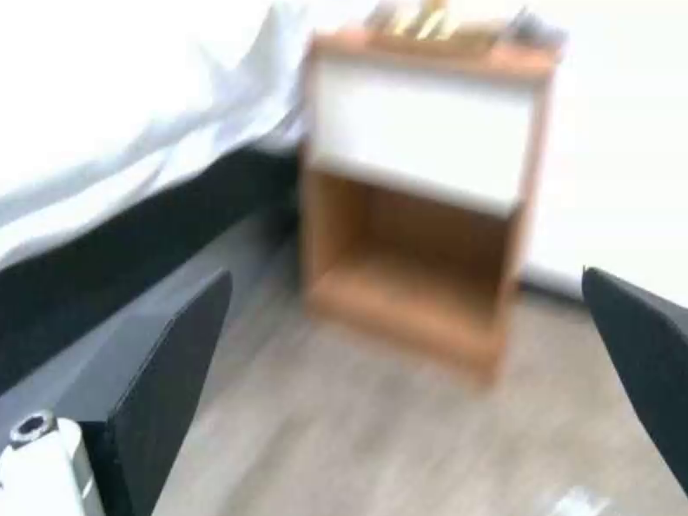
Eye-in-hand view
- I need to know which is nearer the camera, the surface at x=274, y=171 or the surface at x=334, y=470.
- The surface at x=334, y=470.
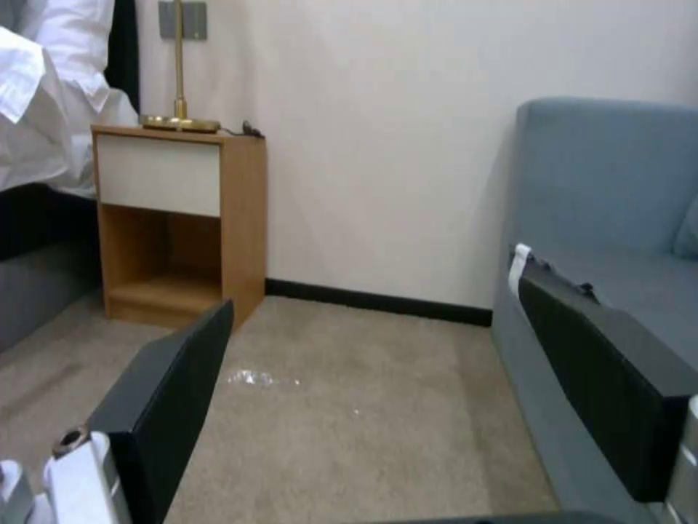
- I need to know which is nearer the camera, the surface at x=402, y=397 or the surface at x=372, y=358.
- The surface at x=402, y=397.
